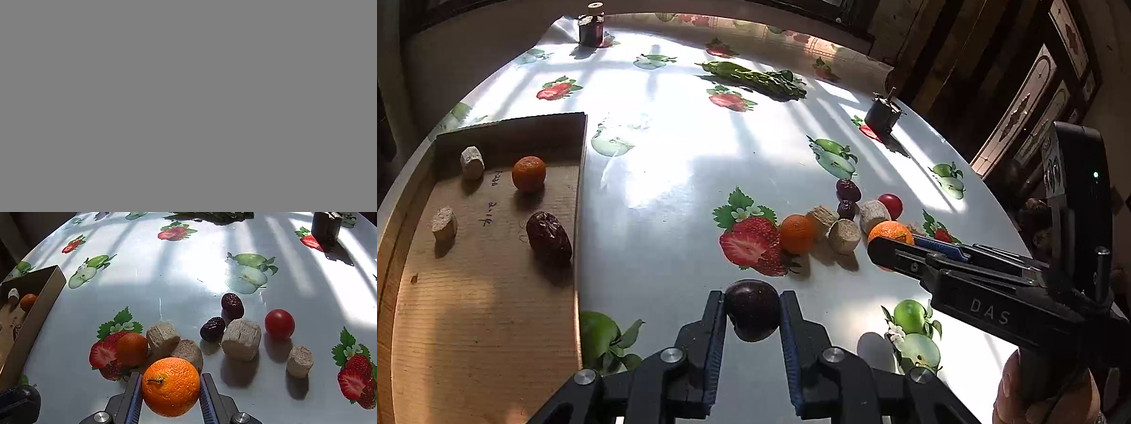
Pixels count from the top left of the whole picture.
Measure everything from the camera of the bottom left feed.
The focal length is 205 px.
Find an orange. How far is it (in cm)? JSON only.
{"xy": [171, 386], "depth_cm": 10.6}
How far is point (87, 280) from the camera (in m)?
0.319
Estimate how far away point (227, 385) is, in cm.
17.0
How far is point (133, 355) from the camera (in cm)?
18.6
